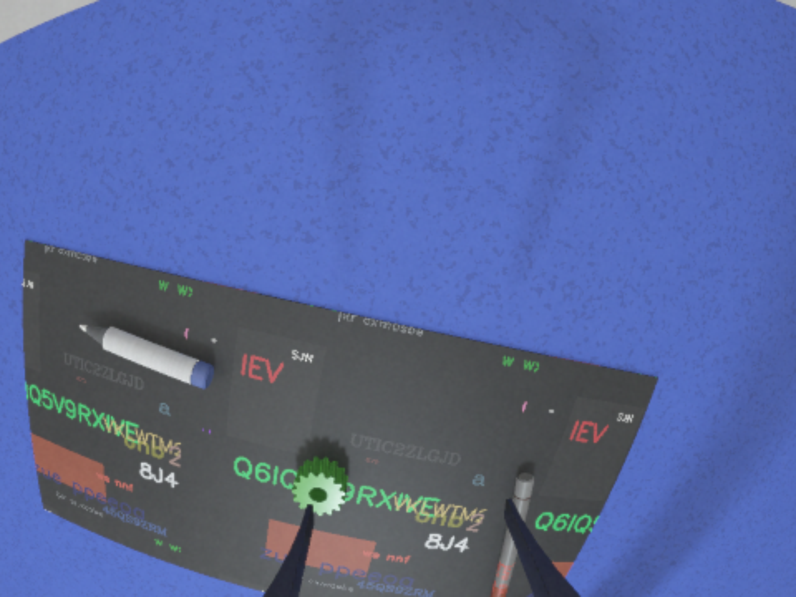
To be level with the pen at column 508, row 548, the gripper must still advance 7.3 cm.
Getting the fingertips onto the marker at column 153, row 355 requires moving 13.7 cm left, 4.1 cm up and 7.1 cm forward.
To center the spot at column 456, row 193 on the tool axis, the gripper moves 2.6 cm right and 12.6 cm up.
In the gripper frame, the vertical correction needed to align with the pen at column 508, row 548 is 8.6 cm down.
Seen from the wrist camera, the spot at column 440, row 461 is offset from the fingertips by 2.3 cm right.
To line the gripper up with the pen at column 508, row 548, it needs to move 6.9 cm right.
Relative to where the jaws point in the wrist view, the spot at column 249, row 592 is 15.2 cm down.
